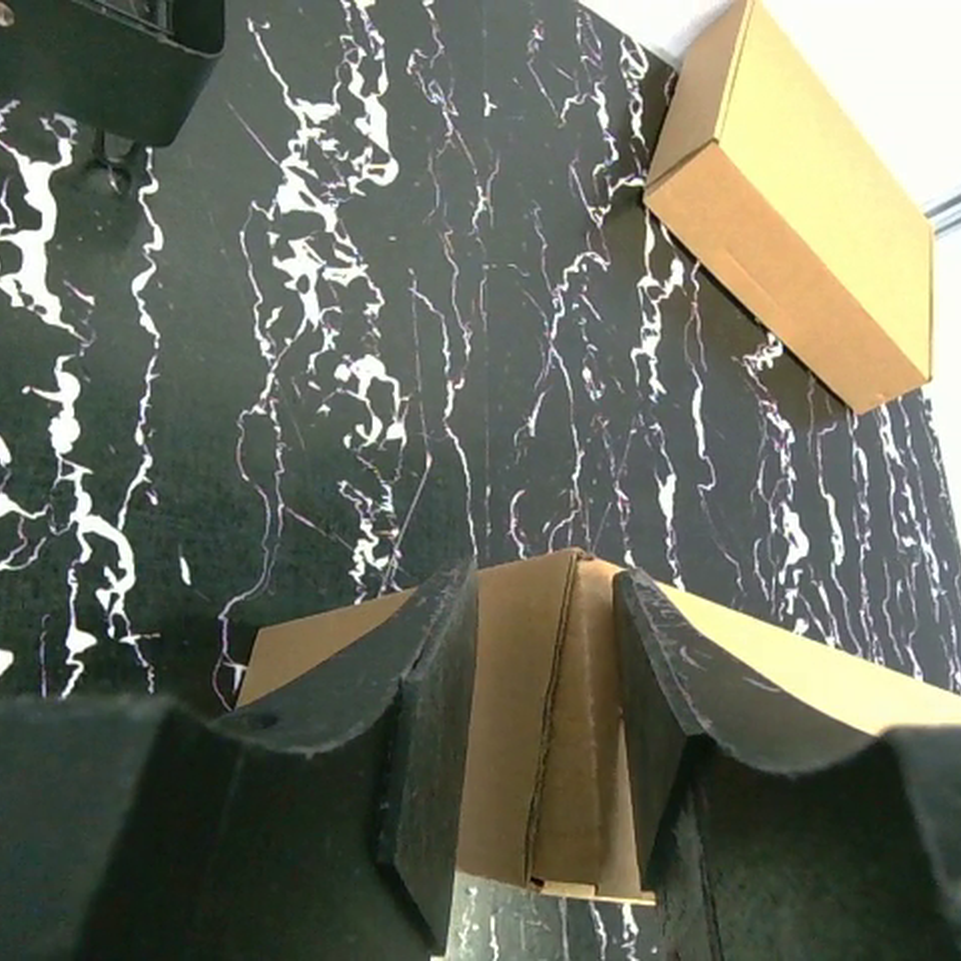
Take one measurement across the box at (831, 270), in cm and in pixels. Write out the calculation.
Physical size ~ 28.8 cm
Edges: (681, 73), (919, 385)
Apparent size = sqrt((919 - 681)**2 + (385 - 73)**2) = 392 px
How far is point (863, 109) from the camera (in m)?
0.684
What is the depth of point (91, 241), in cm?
28.2
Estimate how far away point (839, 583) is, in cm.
54.7
